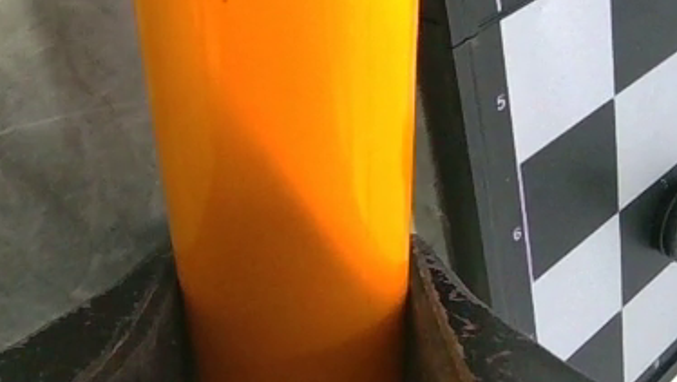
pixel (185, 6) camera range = 0.087 meters.
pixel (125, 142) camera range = 0.137 meters.
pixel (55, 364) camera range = 0.082 meters.
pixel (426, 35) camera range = 0.154 meters.
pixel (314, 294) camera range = 0.106 meters.
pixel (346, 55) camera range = 0.090 meters.
